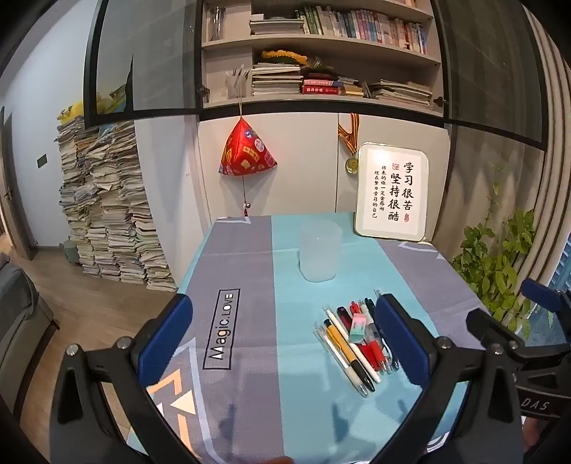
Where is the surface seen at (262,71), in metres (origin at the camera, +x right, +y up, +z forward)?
(-0.093, 0.612, 0.662)

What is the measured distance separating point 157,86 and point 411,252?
79.3cm

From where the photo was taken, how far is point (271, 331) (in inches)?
11.75

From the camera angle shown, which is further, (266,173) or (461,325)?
(266,173)

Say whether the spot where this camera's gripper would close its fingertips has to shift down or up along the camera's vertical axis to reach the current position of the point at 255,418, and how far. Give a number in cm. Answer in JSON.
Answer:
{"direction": "down", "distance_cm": 17.6}

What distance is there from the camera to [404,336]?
7.4cm

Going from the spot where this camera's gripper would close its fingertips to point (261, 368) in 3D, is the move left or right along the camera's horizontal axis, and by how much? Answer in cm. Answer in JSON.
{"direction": "left", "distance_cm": 3.3}

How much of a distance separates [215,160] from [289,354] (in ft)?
2.369

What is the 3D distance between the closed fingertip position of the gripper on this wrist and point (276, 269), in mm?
303

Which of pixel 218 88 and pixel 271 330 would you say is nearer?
pixel 271 330

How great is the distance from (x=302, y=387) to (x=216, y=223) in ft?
1.659

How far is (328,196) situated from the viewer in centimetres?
84.5

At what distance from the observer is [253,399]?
0.666 feet

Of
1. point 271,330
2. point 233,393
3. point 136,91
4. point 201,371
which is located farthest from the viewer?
point 136,91

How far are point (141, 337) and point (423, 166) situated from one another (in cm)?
61.9

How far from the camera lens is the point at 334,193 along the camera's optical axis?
83.9cm

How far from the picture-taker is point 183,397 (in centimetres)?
19.3

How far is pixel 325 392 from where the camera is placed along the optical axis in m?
0.210

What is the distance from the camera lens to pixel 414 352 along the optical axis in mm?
64

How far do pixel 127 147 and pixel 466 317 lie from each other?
121.4 cm

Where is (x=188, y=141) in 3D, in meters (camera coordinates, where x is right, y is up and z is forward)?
(-0.354, 0.330, 0.681)

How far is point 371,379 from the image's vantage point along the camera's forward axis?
0.712 ft

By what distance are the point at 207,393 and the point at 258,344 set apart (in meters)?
0.102

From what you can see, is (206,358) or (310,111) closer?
(206,358)

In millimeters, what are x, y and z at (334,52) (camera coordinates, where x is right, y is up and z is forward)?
(209, 793, 699)

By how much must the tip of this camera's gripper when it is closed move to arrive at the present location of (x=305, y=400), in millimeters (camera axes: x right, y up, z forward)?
(22, -163, 71)

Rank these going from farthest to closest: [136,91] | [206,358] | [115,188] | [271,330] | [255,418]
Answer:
[115,188], [136,91], [271,330], [206,358], [255,418]
